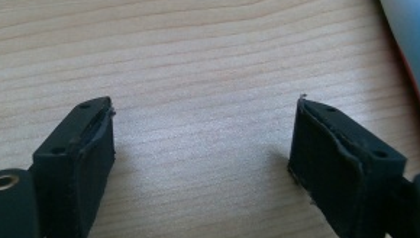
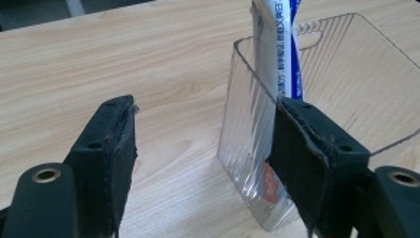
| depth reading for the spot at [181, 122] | 12 in |
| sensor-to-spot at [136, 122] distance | 11 in |
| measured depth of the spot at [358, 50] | 10 in |
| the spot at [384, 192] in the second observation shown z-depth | 3 in |
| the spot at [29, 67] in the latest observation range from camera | 12 in |
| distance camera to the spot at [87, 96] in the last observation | 12 in |
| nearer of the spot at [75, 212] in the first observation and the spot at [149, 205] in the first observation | The spot at [75, 212] in the first observation |
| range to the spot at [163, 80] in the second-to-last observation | 5 in |
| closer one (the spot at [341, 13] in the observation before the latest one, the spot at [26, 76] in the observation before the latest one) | The spot at [26, 76] in the observation before the latest one |
